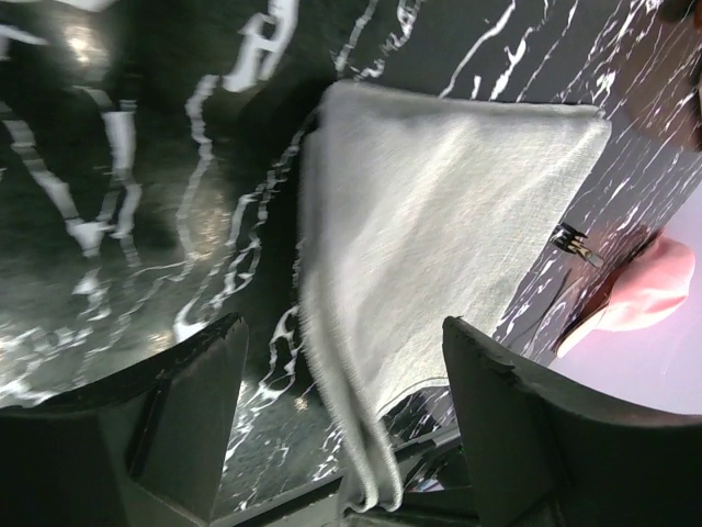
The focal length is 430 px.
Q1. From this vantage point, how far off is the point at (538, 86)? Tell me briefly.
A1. Approximately 23.1 centimeters.

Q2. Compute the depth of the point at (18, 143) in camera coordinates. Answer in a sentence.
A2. It's roughly 10.4 centimeters from the lens.

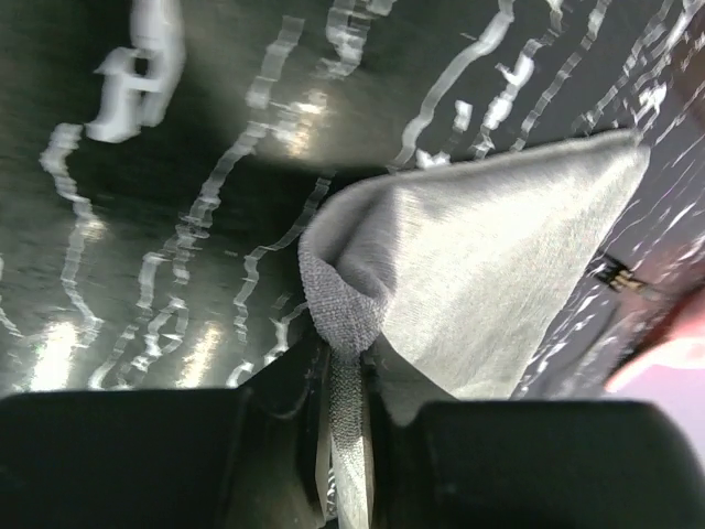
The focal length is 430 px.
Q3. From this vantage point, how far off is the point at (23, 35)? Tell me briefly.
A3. Approximately 8.7 centimeters.

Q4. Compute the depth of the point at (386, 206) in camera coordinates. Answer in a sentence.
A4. It's roughly 16.0 centimeters from the lens.

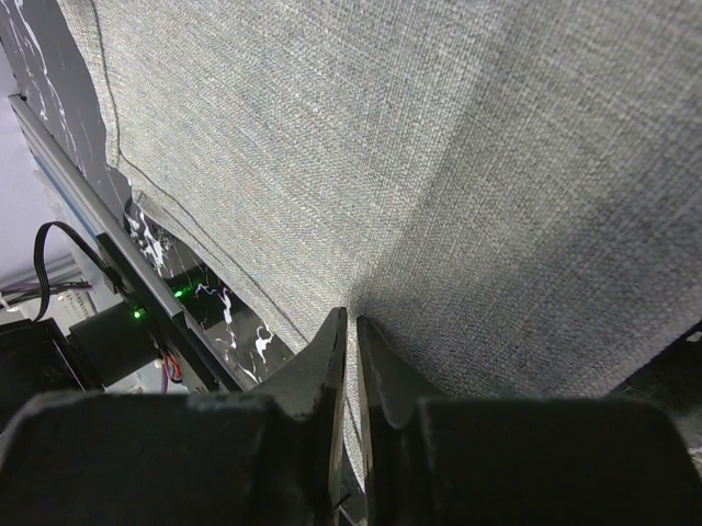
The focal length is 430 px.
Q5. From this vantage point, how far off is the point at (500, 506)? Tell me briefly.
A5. Approximately 2.9 centimeters.

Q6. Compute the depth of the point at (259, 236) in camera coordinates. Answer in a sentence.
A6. It's roughly 17.4 centimeters from the lens.

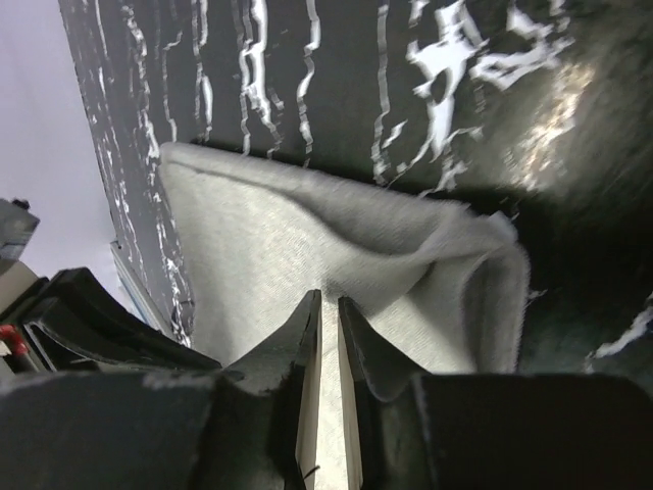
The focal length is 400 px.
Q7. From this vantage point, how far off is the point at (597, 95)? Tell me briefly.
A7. Approximately 8.7 centimeters.

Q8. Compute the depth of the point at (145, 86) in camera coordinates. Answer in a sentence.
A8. It's roughly 30.4 centimeters from the lens.

